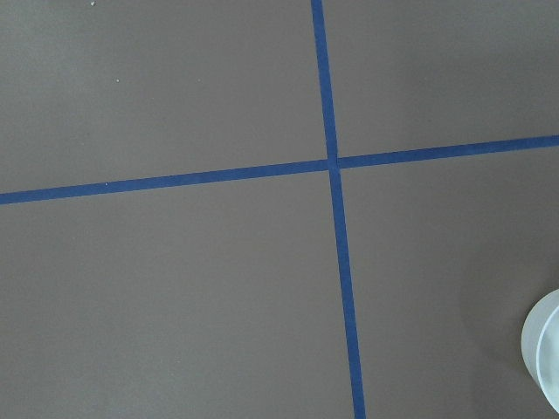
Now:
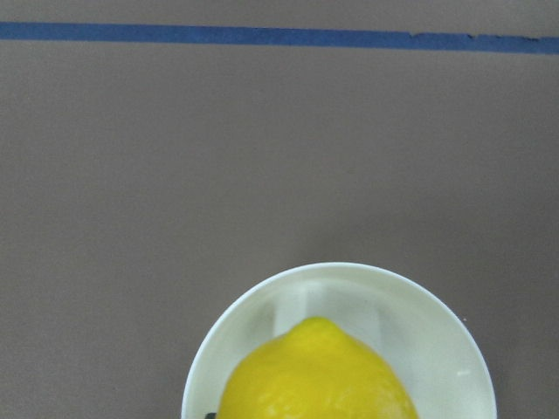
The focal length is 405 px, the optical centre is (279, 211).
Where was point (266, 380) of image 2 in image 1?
out of view
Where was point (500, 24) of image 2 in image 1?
out of view
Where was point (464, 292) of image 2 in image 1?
out of view
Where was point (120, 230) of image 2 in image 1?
[468, 265]
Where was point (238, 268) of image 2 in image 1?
[541, 280]
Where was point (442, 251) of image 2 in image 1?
out of view
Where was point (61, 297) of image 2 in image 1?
[438, 306]
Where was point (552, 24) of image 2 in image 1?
out of view
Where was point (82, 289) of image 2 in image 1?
[449, 301]
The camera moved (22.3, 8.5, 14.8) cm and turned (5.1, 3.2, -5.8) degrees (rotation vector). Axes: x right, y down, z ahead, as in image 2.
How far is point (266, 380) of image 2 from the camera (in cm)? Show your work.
Match in image 1: out of view, so can't triangulate
Depth by eye ≈ 15.6 cm
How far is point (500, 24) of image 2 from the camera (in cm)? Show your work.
Match in image 1: out of view, so can't triangulate
Depth by eye ≈ 22.2 cm
